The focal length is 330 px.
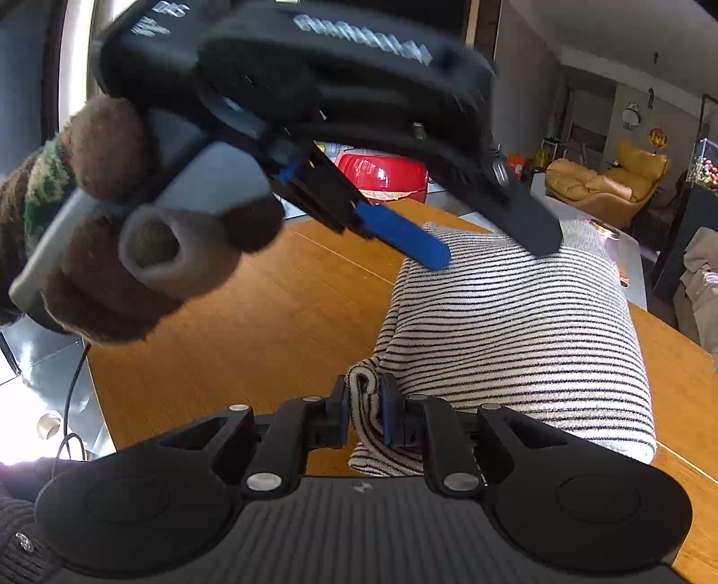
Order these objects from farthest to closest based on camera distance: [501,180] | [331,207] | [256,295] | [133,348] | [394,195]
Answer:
1. [394,195]
2. [256,295]
3. [133,348]
4. [331,207]
5. [501,180]

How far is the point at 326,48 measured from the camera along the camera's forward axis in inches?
2.38

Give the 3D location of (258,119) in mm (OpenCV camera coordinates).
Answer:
(-36, -63, 98)

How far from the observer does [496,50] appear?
248.1 centimetres

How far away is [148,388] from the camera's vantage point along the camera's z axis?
18.1cm

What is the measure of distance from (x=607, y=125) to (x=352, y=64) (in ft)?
21.592

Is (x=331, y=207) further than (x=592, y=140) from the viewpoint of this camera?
No

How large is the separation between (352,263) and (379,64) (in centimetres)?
28.8

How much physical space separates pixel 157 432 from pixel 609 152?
6.493 metres

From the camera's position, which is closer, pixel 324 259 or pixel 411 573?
pixel 411 573

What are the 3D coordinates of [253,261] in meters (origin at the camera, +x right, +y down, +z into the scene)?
(-0.112, -0.045, 0.330)

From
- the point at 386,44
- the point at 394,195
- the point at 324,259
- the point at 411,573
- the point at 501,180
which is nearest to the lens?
the point at 411,573

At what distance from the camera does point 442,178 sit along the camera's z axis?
0.094 m

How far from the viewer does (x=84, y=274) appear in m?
0.080

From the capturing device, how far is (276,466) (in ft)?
0.201

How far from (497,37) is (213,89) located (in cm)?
375.1

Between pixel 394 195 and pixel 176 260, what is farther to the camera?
pixel 394 195

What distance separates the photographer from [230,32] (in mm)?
61

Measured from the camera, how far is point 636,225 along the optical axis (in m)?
2.960

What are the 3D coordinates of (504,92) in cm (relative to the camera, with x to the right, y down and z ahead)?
(158.0, -237.6, 297.2)

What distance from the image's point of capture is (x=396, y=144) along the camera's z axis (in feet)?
0.289

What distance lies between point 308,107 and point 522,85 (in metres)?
4.567

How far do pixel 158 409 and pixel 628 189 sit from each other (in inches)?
105.35
